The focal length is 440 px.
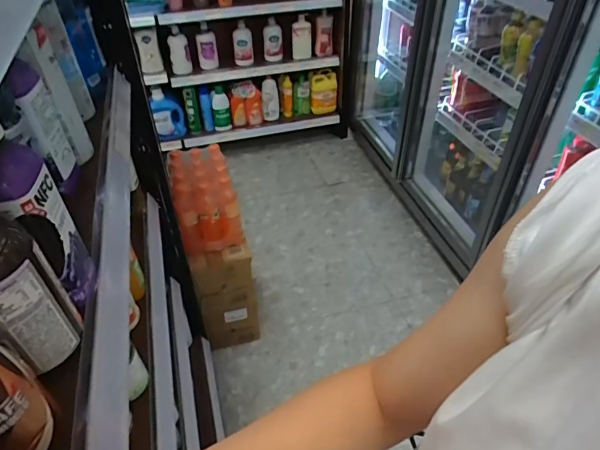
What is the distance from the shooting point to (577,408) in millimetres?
190

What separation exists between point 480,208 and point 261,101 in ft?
4.933

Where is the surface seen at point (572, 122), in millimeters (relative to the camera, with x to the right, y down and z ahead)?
(790, -296, 1289)

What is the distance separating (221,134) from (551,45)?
193.0cm

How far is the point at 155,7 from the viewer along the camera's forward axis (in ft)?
6.659

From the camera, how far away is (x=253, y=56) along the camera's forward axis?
2608 millimetres

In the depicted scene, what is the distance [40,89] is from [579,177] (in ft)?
1.719

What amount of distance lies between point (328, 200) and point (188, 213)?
1.109 meters

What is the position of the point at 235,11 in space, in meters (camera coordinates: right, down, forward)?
(-0.322, -1.072, 2.231)

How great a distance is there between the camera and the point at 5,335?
1.028 ft

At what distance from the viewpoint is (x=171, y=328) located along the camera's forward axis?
117.1 centimetres

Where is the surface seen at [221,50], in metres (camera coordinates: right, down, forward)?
(-0.452, -1.001, 2.547)

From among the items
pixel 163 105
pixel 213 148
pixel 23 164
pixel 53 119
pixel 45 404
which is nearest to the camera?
pixel 45 404

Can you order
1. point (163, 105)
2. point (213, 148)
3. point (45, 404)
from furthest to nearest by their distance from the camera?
point (163, 105)
point (213, 148)
point (45, 404)

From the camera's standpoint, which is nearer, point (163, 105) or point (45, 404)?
point (45, 404)

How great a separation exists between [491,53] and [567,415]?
1655mm

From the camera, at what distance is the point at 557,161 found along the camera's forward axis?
4.637 ft

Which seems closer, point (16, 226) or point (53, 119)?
point (16, 226)

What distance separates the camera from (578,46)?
1.095m

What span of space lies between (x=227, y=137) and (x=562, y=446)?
2643 millimetres

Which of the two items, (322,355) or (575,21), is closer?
(575,21)

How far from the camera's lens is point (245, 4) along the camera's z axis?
85.21 inches

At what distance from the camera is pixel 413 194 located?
2151 mm
